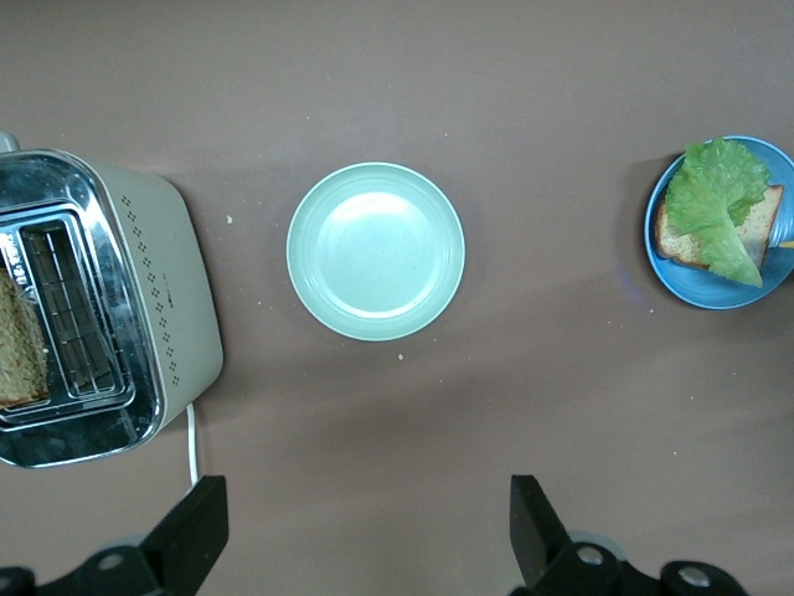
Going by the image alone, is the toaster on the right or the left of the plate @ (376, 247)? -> left
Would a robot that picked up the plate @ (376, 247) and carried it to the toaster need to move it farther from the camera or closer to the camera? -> closer
